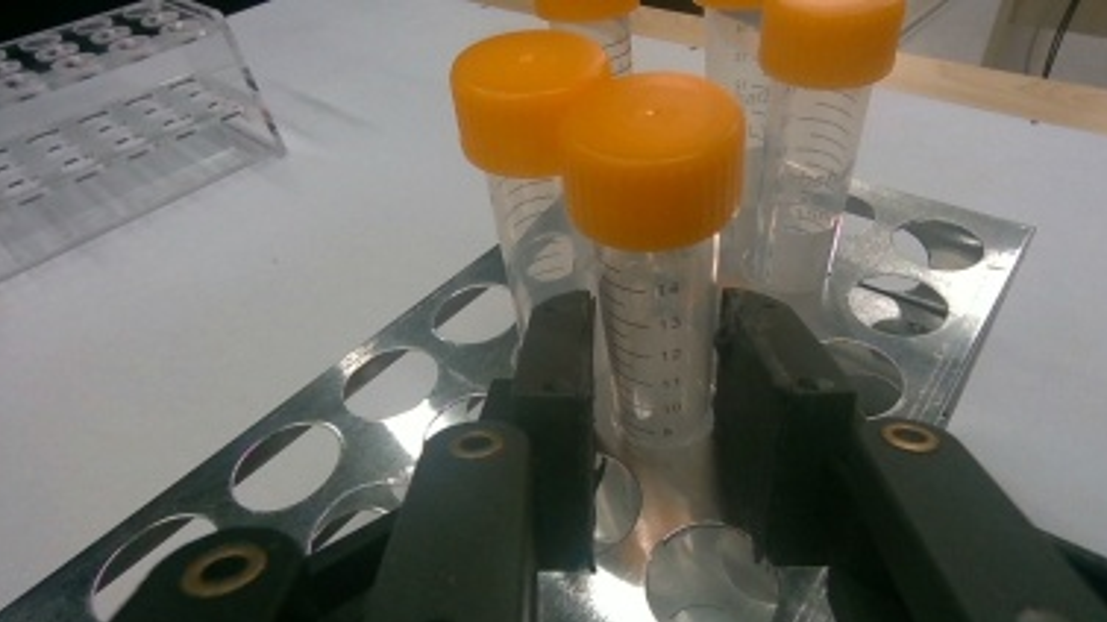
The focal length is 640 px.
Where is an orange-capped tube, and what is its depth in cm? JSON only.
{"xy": [527, 74], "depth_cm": 7.7}
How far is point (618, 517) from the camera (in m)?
0.10
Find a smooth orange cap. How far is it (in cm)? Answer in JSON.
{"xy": [829, 36], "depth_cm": 9.3}
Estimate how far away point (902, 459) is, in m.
0.07
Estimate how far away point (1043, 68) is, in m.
1.27
